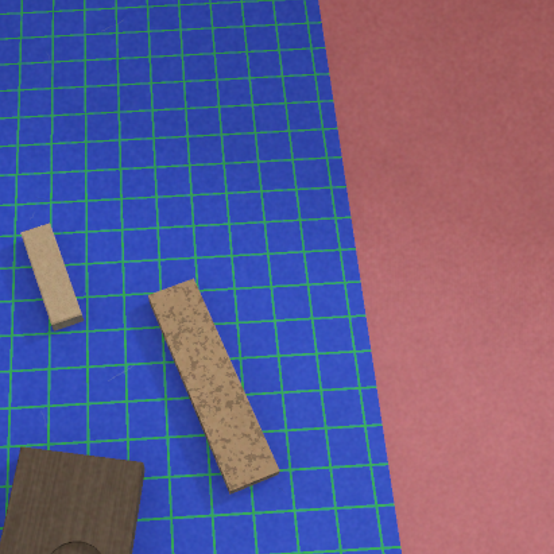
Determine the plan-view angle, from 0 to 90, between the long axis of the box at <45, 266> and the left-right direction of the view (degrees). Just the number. 67
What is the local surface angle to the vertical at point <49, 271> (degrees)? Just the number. 90
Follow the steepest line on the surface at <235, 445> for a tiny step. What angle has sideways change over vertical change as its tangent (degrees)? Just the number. 90
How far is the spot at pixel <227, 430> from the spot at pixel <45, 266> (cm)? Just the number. 13.5
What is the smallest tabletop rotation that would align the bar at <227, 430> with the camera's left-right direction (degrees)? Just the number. 66
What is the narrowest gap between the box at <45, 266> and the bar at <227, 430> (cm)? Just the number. 3.7
